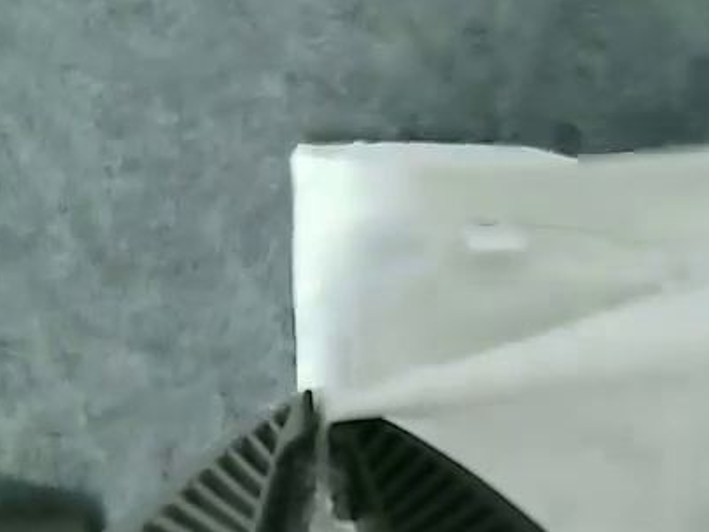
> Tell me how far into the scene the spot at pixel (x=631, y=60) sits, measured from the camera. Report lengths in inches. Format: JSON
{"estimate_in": 8.3}
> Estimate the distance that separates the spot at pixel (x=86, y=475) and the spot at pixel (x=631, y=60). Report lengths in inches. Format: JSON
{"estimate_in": 7.3}
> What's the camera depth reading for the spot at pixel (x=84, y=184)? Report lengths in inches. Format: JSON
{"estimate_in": 8.6}
